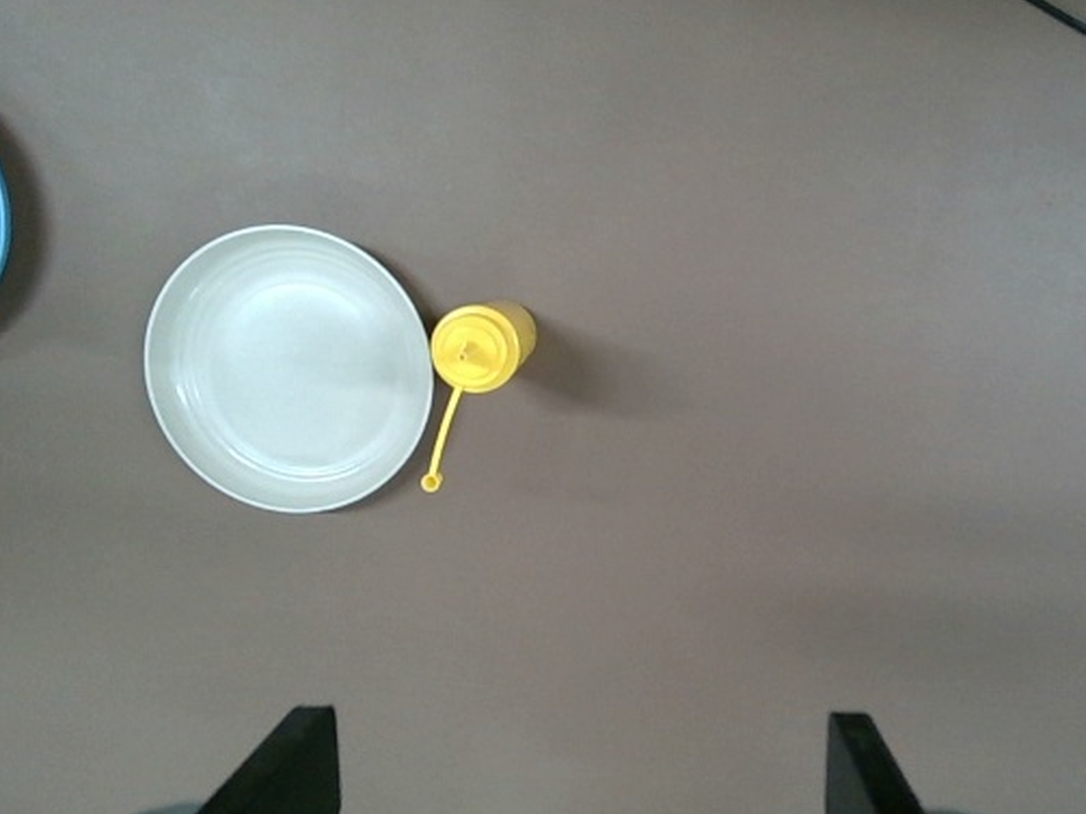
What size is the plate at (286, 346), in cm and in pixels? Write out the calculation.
Real span ≈ 19.9 cm
Opposite edges: (182, 263), (393, 474)
Span in the image = √((393 − 182)² + (474 − 263)²) = 298 px
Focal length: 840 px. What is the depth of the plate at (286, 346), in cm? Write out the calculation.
Distance from the camera = focal length × real span ÷ span in the image = 840 × 19.9 ÷ 298 = 56.1 cm
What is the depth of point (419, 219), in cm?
57.5
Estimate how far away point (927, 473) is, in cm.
60.6
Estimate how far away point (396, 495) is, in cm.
60.9
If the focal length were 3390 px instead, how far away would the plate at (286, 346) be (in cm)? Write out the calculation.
Distance from the camera = focal length × real span ÷ span in the image = 3390 × 19.9 ÷ 298 = 226.4 cm
